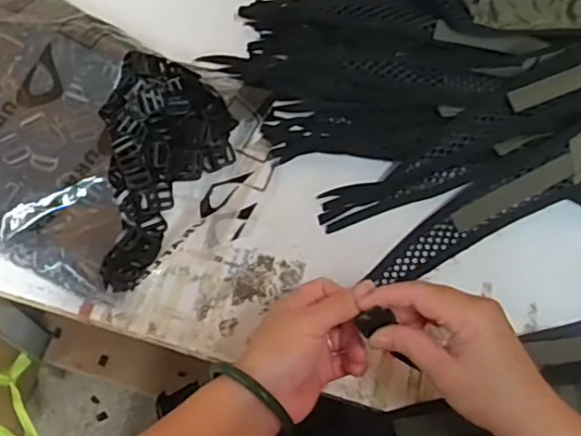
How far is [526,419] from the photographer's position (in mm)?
407

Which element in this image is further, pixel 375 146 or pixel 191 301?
pixel 375 146

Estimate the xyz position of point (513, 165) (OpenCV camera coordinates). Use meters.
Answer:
(0.216, -0.052, 0.636)

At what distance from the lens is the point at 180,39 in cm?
69.5

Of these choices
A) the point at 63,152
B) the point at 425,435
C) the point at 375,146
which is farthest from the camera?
the point at 375,146

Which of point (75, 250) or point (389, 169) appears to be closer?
point (75, 250)

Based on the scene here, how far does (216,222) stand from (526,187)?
1.009ft

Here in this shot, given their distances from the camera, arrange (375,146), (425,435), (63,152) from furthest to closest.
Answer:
(375,146)
(63,152)
(425,435)

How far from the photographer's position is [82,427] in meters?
1.205

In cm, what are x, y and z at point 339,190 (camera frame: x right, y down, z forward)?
(4.9, -2.8, 64.4)

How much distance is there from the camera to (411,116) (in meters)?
0.644

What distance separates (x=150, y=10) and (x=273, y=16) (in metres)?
0.143

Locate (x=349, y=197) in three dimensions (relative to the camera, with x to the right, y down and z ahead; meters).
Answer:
(0.057, -0.021, 0.639)

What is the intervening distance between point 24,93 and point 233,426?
1.253ft

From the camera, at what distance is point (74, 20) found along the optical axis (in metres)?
0.623

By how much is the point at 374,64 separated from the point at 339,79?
0.037 metres

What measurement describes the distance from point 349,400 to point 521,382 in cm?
18.0

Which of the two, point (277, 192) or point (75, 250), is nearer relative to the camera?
point (75, 250)

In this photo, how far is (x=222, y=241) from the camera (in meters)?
0.604

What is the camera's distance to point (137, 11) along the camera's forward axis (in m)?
0.711

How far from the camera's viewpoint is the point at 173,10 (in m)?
0.713

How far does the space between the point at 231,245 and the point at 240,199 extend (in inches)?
1.88

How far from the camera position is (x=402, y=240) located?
0.625 meters
